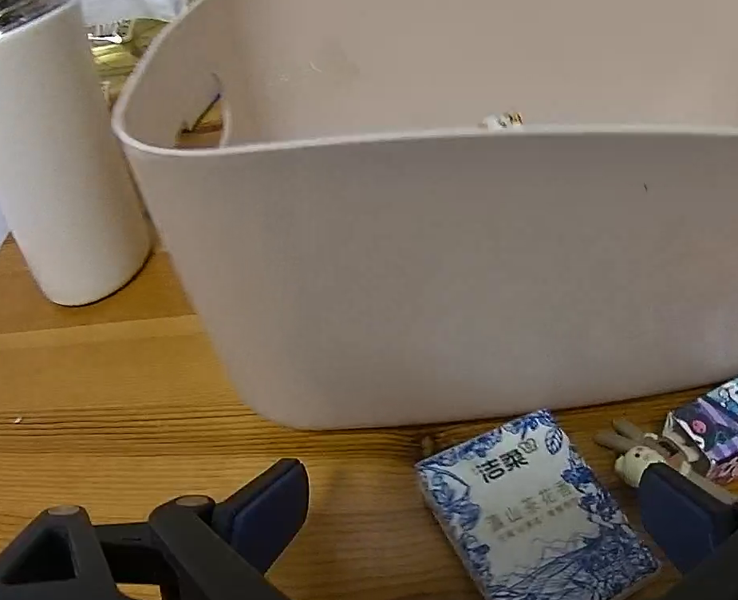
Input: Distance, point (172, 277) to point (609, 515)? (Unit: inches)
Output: It's about 8.5 inches.
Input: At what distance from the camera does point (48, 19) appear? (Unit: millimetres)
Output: The camera is 187 millimetres from point (48, 19).
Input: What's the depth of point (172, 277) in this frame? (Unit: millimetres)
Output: Roughly 276 millimetres.
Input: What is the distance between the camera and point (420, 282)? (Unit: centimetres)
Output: Maybe 14.0 centimetres.
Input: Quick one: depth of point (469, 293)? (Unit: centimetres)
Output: 14.3 centimetres from the camera.
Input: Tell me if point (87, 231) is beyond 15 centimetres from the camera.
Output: yes
